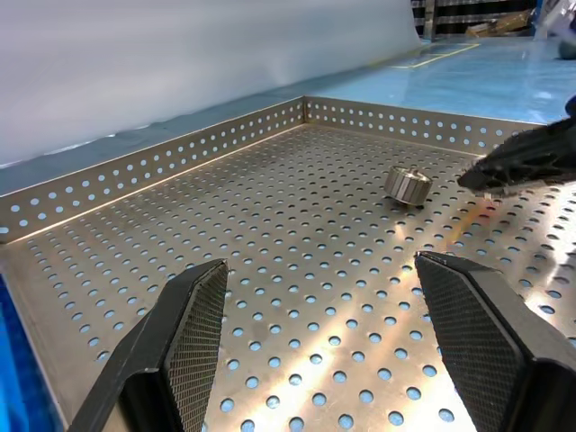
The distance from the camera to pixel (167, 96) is 0.586 m.
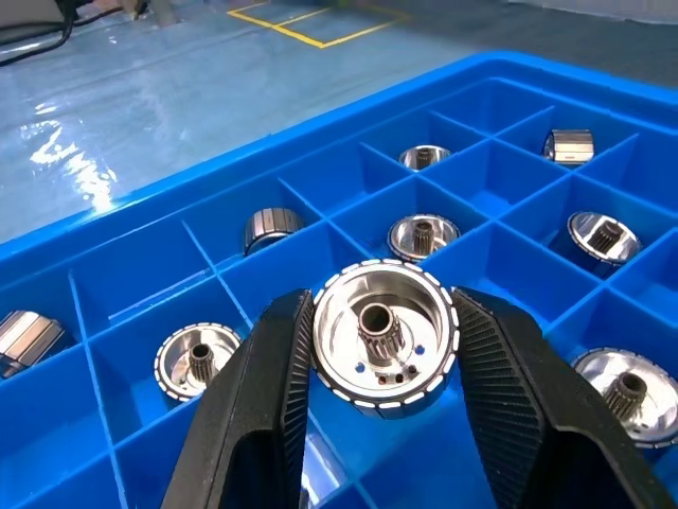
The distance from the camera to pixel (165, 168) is 0.334 m.
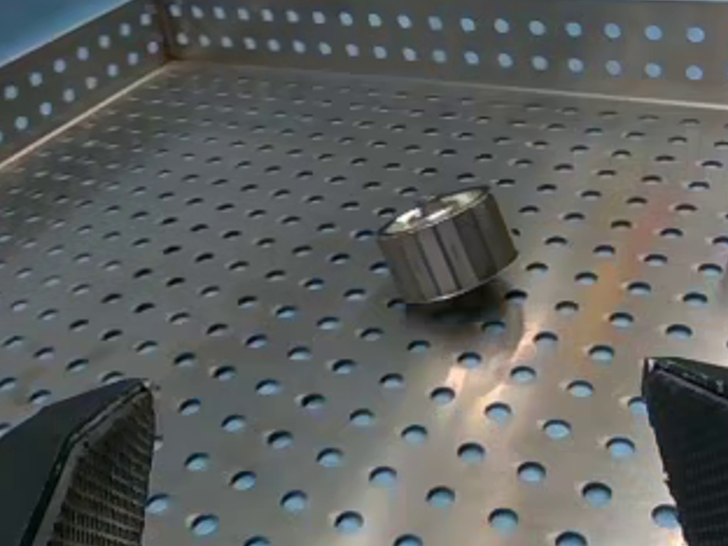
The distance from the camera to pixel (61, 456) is 0.081 m.
